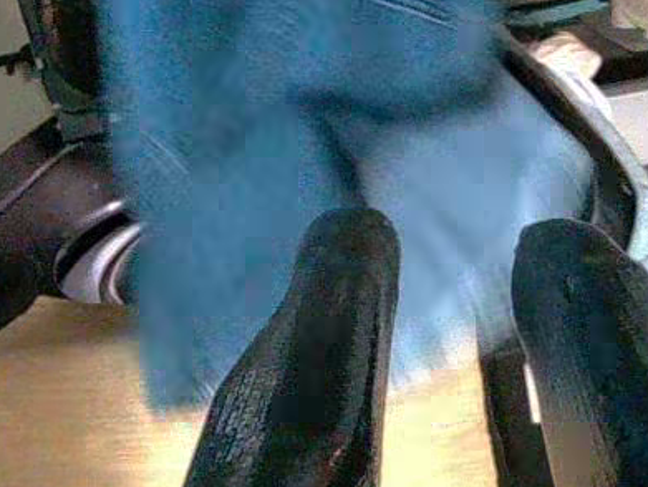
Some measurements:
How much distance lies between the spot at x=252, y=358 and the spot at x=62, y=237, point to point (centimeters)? About 69.6 centimeters.
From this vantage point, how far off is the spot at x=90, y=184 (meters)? About 0.760 meters.
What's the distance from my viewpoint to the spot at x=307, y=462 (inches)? About 2.3 inches.
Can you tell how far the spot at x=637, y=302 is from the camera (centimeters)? About 7.0 centimeters.
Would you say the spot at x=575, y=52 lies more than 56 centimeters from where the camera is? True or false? True.
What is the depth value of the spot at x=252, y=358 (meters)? About 0.070 meters.
